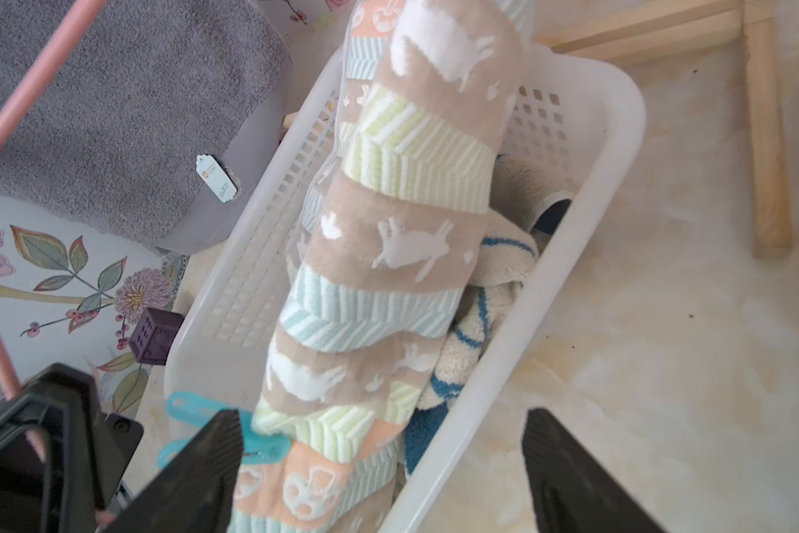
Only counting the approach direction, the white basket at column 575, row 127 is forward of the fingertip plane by 145 mm.
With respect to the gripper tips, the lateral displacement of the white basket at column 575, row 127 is 105 mm to the right.
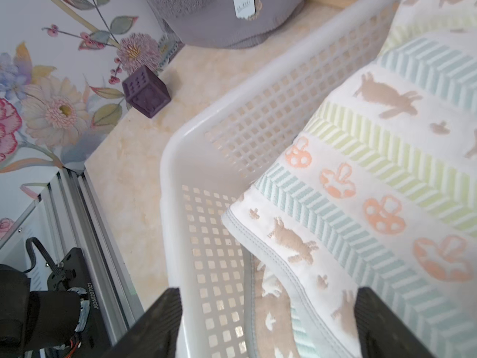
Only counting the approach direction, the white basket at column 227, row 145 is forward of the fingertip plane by 188 mm.
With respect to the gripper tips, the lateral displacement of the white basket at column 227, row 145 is 45 mm to the left.
